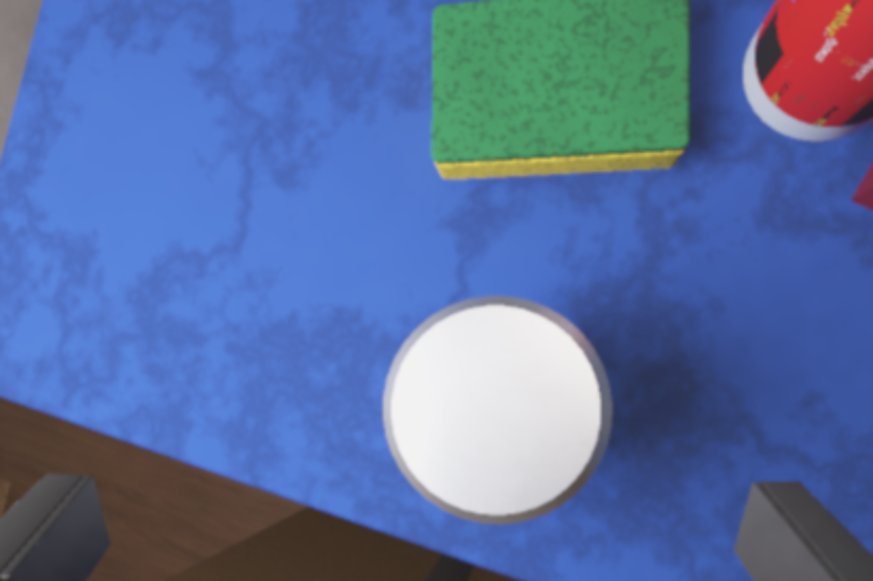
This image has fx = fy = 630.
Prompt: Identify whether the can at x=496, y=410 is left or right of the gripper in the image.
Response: From what I can see, right.

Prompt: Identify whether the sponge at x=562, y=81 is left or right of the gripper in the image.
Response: From what I can see, right.

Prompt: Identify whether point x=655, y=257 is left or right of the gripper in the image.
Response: From what I can see, right.

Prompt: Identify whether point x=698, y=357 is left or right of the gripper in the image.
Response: From what I can see, right.

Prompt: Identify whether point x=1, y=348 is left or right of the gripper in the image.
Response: From what I can see, left.

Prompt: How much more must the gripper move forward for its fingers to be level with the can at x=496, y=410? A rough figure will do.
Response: About 4in along the axis.

